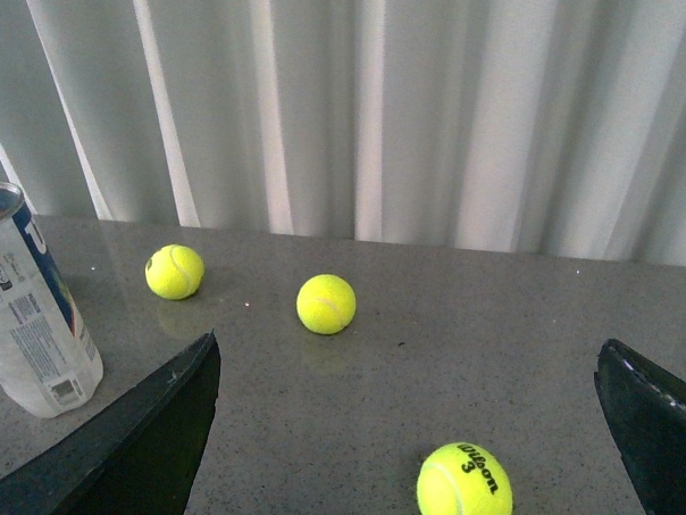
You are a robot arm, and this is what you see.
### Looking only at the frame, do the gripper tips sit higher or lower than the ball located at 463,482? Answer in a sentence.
The gripper tips are higher in the frame.

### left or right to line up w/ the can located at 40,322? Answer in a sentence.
To line up with the can located at 40,322, the gripper must shift left.

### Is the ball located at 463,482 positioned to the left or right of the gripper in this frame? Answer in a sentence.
With respect to the fingers, the ball located at 463,482 is located on the right.

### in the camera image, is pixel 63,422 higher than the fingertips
No.

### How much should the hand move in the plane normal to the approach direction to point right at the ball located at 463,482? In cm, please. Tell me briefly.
Go 6.0 cm to the right and 22.1 cm down.

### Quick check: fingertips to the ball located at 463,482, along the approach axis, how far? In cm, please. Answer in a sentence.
Depth-wise, along the approach, the ball located at 463,482 lies in front of the fingers by 10.9 cm.

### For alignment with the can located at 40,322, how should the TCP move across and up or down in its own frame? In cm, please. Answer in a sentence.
Move the gripper 27.3 cm to the left and 16.6 cm down.

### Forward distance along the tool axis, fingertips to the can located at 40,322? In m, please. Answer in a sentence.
Along the gripper's pointing direction, the can located at 40,322 lies ahead of the fingertips by 0.210 m.

